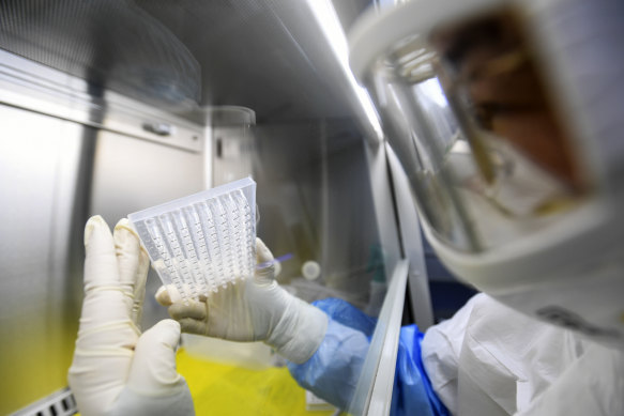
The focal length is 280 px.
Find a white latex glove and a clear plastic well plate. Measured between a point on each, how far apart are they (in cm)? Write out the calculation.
White latex glove: pixel (253, 313), depth ≈ 35.4 cm
Clear plastic well plate: pixel (202, 237), depth ≈ 27.4 cm
Difference across the image ≈ 11.1 cm
Depth difference = 35.4 - 27.4 = 8.0 cm
Total distance = √(difference across the image² + depth difference²) = √(11.1² + 8.0²) = 13.7 cm
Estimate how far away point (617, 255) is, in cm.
14.6
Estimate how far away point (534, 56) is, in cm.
14.4
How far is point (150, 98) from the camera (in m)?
0.400
